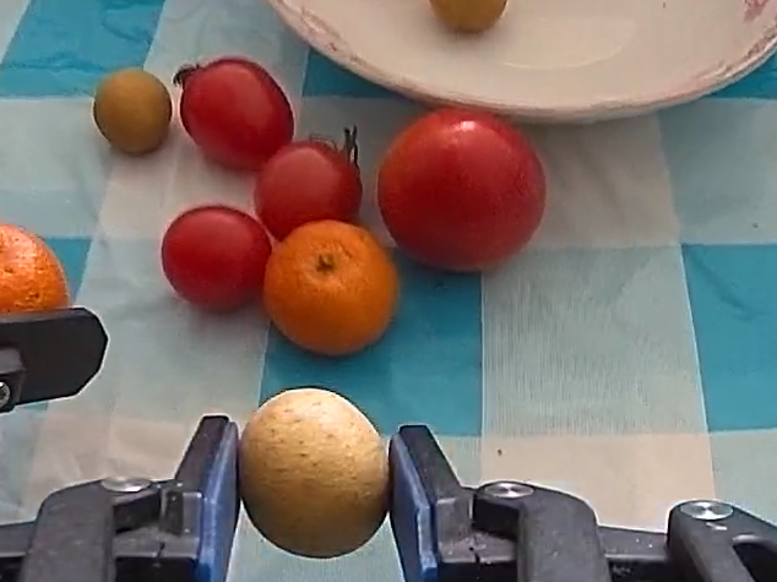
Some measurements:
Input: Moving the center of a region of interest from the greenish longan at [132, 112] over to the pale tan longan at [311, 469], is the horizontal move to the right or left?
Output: right
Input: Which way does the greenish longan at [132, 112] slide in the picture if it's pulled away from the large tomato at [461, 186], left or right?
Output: left
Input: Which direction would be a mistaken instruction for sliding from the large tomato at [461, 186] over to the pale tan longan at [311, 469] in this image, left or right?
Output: right
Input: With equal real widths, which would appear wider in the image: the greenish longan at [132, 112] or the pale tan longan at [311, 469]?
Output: the pale tan longan
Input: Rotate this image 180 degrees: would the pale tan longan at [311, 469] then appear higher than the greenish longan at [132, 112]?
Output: yes
